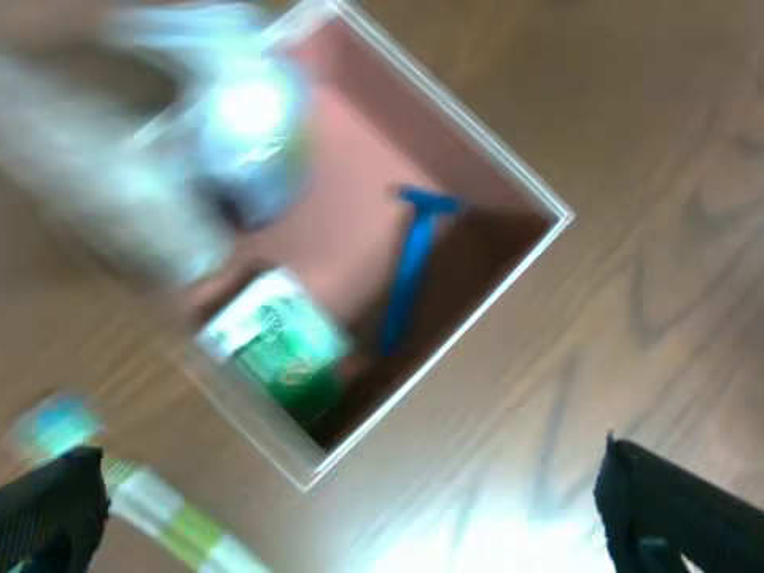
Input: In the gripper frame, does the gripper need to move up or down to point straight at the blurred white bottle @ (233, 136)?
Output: Up.
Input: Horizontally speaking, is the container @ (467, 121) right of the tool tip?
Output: Yep.
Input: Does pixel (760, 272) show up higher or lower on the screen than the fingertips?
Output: Higher.
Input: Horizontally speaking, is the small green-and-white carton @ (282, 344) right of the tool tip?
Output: Nope.
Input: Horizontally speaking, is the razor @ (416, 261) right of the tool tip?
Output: Yep.
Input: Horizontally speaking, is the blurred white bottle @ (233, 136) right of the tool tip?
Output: Nope.
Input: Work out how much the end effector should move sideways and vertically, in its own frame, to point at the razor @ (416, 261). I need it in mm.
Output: Right: 53 mm; down: 69 mm.
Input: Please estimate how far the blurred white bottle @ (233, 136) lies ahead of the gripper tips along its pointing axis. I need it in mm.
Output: 185 mm.
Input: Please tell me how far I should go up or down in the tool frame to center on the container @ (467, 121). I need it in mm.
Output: Up: 29 mm.
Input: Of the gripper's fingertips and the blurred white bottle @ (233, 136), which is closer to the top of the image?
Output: The blurred white bottle @ (233, 136).
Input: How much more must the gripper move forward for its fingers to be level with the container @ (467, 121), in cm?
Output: 22.5 cm.
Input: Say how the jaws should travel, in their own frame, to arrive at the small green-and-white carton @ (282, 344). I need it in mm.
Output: Left: 35 mm; down: 98 mm; forward: 199 mm.
